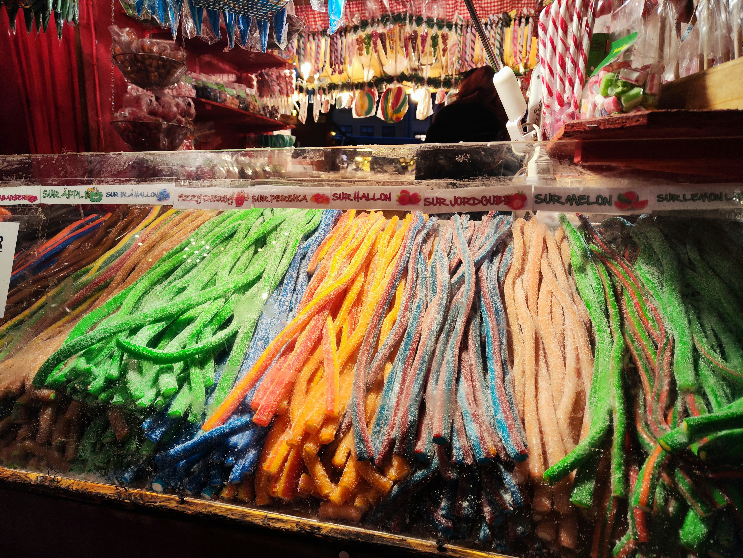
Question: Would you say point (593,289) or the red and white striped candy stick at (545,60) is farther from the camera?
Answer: The red and white striped candy stick at (545,60)

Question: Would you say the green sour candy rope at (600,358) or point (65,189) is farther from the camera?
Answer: Point (65,189)

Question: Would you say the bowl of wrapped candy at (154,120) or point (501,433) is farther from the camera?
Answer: The bowl of wrapped candy at (154,120)

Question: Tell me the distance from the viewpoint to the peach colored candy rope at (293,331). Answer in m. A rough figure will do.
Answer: 0.63m

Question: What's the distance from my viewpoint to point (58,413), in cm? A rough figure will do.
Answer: 63cm

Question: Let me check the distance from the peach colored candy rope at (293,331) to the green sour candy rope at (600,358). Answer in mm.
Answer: 352mm

